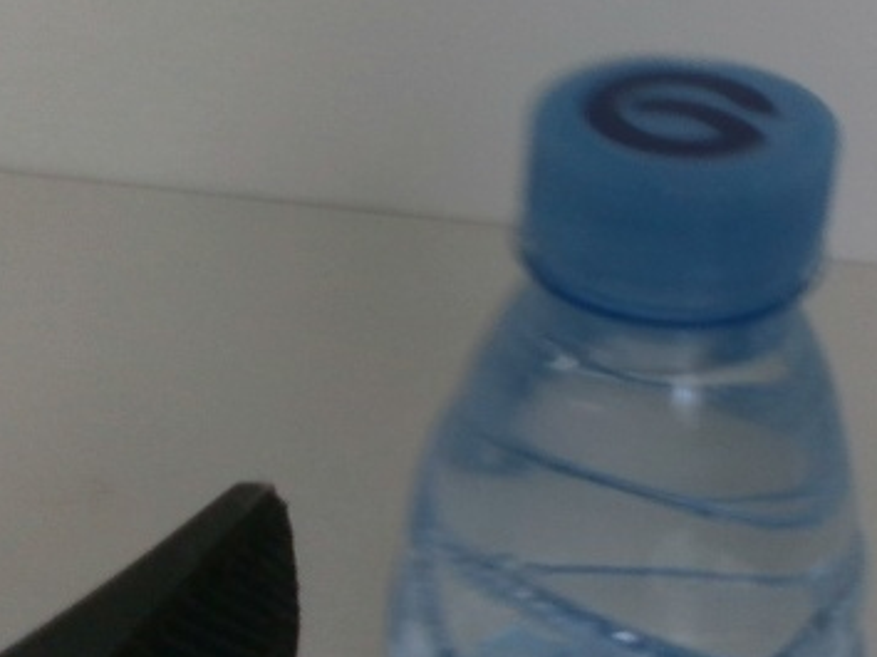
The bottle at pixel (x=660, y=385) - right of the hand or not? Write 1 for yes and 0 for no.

1

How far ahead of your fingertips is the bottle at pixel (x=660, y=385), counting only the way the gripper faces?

The bottle at pixel (x=660, y=385) is 0.193 metres ahead.

